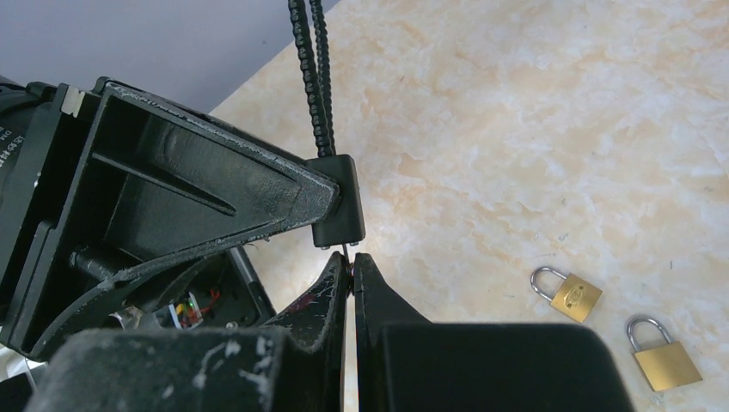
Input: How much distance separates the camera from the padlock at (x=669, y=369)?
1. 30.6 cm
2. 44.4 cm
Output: 1.
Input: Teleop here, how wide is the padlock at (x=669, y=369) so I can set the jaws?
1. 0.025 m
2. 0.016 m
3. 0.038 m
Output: 3.
